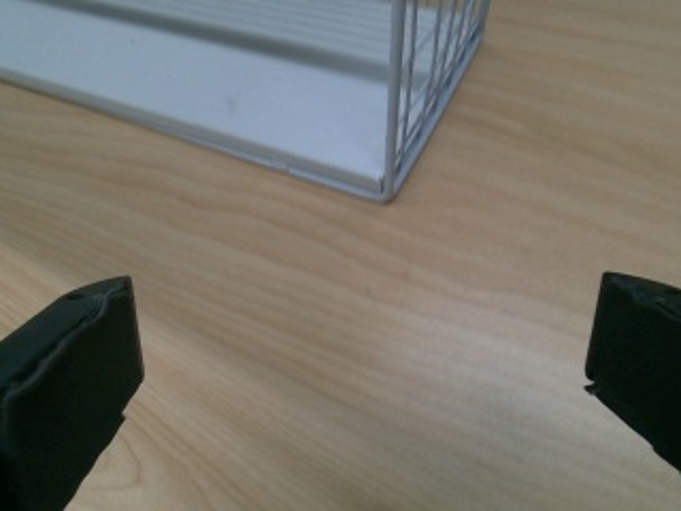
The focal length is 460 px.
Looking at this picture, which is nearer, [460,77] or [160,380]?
[160,380]

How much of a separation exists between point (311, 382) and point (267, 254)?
6.5cm

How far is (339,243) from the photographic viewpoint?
0.217 meters

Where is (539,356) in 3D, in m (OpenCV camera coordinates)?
(0.077, 0.039, 0.183)

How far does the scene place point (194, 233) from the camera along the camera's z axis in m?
0.223

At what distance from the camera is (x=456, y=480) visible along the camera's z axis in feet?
0.518

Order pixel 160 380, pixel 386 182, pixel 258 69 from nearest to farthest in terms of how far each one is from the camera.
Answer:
pixel 160 380 → pixel 386 182 → pixel 258 69

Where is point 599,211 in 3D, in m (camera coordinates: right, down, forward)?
(0.122, -0.021, 0.224)

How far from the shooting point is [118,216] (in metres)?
0.231

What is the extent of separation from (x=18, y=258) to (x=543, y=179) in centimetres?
26.3

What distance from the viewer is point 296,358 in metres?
0.184

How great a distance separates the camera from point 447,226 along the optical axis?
8.71 inches

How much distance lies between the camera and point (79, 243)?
22.1 centimetres

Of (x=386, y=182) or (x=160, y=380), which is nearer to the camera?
(x=160, y=380)

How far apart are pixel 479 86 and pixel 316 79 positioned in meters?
0.100

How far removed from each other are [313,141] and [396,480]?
16.0 cm

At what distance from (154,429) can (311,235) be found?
0.106 metres

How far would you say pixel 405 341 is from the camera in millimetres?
188

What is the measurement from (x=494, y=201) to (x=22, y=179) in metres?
0.253

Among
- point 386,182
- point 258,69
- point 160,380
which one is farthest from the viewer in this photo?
point 258,69

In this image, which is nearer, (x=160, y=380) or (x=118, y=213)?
(x=160, y=380)

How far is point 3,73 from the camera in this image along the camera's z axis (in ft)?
0.969

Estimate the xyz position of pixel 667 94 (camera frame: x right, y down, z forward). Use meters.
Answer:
(0.188, -0.093, 0.273)
